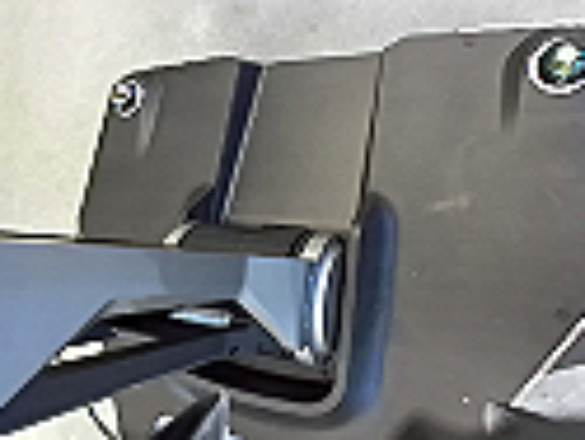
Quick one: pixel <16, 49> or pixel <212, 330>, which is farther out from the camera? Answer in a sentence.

Pixel <16, 49> sits farther back.

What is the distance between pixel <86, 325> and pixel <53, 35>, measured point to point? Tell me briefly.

Roughly 117.5 cm in a straight line.

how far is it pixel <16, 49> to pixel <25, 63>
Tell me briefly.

6.0 cm

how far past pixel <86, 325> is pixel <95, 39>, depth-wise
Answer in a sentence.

Pixel <95, 39> sits 85.2 cm further back.

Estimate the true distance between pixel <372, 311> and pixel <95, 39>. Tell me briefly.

Close to 100.0 cm.

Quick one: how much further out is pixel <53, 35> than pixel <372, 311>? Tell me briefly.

Around 70.4 cm deeper.

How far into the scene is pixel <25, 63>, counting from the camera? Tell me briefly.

113.3 cm from the camera.

